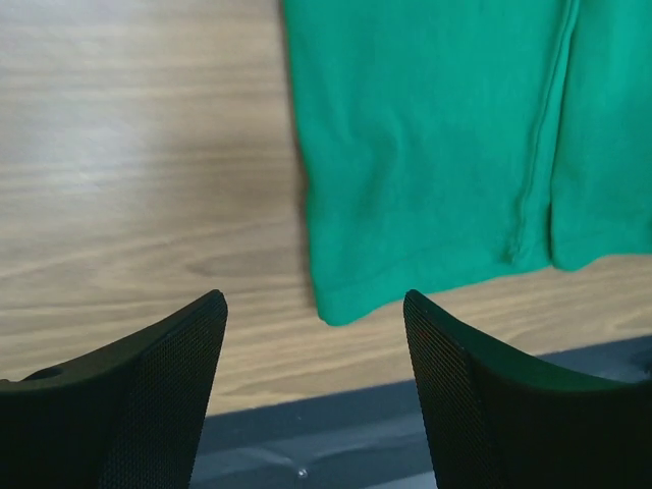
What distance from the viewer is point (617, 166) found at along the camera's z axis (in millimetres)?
217

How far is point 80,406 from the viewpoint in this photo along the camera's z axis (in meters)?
0.06

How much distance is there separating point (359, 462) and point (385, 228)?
209 millimetres

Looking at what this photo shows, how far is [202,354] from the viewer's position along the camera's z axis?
0.403 ft

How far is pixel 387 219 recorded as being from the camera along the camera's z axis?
0.20 m

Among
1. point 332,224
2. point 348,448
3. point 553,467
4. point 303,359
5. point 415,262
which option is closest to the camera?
point 553,467

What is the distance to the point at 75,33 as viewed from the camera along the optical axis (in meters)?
0.14

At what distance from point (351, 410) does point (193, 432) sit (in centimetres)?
18.7

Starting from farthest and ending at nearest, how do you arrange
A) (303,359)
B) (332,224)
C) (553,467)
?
(303,359), (332,224), (553,467)

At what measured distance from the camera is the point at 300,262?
8.18 inches

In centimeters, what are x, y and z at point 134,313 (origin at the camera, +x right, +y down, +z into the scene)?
(-9.7, 3.2, 19.9)

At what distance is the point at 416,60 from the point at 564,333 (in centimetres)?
24.1

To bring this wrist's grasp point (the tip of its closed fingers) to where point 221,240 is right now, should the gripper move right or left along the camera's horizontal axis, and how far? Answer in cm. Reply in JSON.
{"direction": "left", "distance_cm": 4.5}

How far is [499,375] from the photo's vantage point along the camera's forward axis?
70 millimetres

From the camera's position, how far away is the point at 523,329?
0.28 meters

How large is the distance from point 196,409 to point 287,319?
0.11 m

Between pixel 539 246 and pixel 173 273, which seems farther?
pixel 539 246

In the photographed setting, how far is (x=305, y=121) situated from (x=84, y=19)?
84 millimetres

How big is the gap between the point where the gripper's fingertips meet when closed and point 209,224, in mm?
67

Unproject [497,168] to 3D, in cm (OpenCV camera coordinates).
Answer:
(8.5, -4.1, 20.1)

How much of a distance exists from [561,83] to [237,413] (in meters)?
0.26

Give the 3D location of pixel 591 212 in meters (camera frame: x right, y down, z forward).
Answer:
(0.149, -0.022, 0.224)

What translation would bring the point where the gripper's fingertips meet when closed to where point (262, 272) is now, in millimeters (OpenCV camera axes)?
(-28, -5, 55)

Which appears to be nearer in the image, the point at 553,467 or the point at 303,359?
the point at 553,467

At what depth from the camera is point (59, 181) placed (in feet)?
0.52

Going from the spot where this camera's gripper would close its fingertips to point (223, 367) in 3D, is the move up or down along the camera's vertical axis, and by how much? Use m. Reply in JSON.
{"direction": "down", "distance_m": 0.052}
